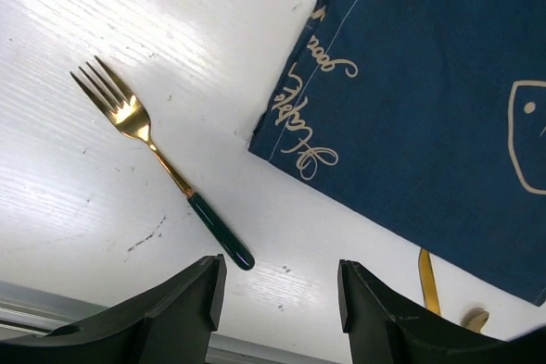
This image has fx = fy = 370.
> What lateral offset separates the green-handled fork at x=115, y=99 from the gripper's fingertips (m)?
Roughly 0.115 meters left for the green-handled fork at x=115, y=99.
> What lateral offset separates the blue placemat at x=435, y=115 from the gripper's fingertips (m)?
Roughly 0.132 meters right for the blue placemat at x=435, y=115.
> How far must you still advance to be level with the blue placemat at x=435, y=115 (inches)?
It's 8.0 inches.
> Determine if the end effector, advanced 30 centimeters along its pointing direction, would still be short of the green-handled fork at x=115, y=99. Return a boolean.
false
